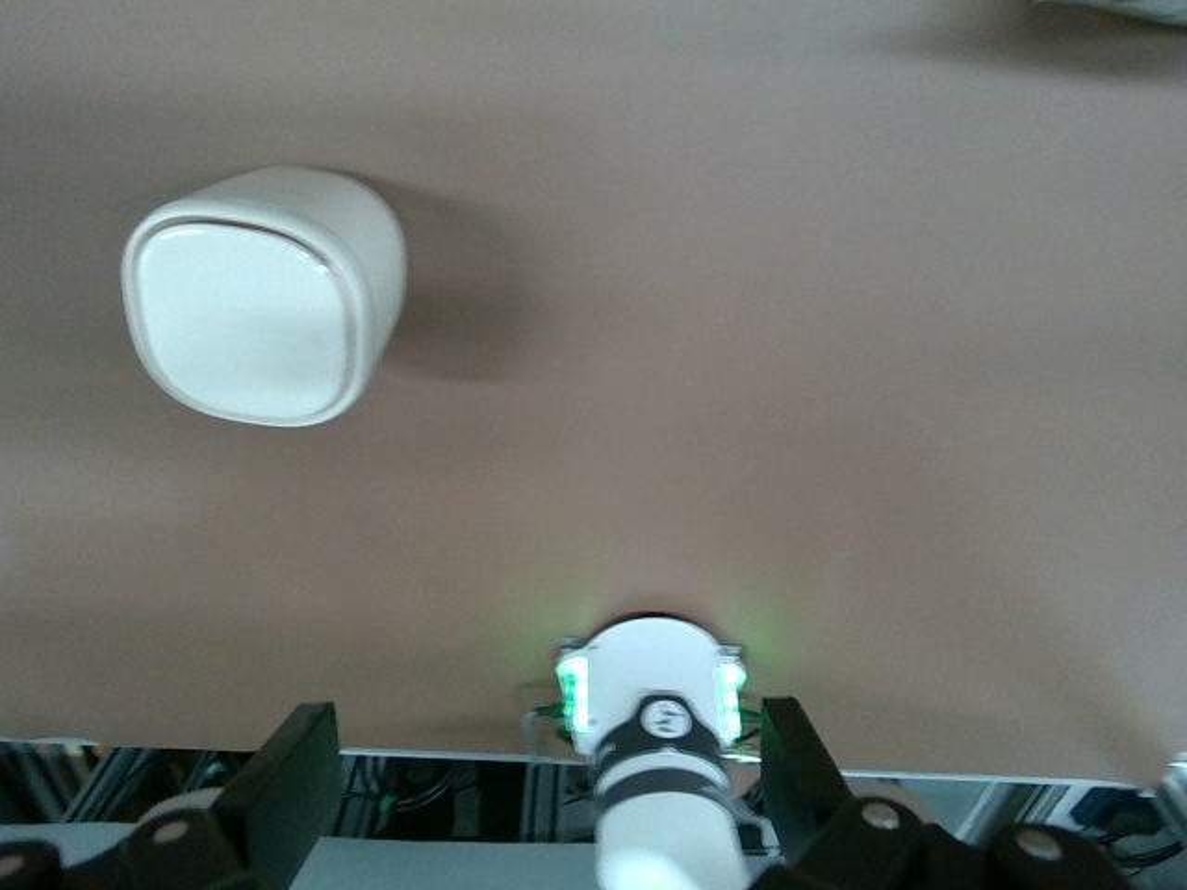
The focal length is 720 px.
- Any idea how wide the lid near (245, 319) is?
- around 131 millimetres
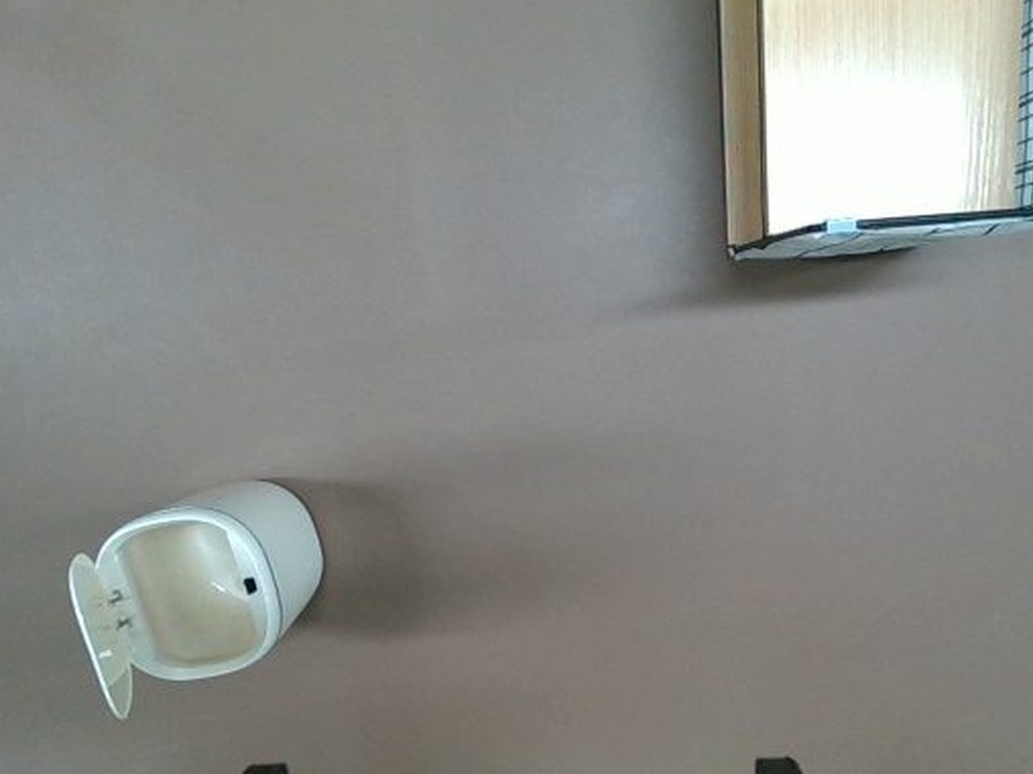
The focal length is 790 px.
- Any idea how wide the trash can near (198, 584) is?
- around 132 millimetres
